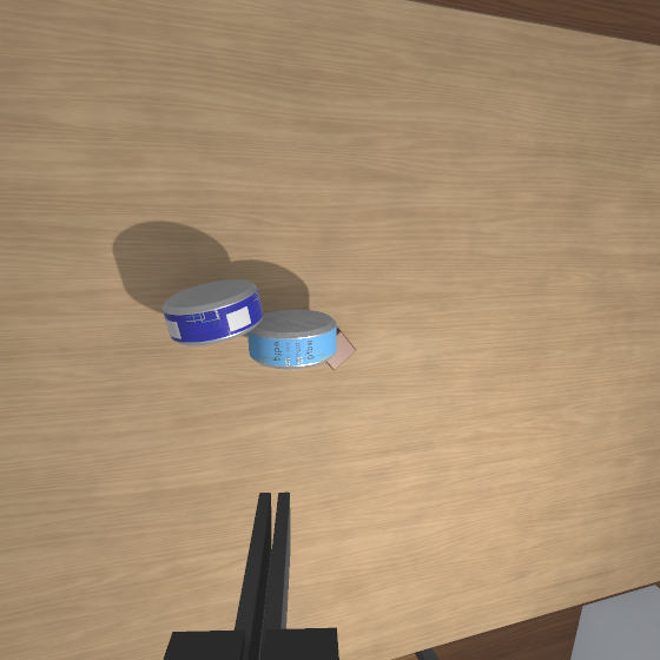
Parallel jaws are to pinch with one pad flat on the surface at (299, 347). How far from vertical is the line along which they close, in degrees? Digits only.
7

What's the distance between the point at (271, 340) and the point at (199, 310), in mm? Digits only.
70

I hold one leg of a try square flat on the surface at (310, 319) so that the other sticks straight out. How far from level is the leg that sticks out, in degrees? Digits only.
0

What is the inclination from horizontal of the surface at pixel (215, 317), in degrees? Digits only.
4

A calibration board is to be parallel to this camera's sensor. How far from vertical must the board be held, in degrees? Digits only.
64

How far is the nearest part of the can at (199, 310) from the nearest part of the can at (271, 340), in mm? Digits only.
5

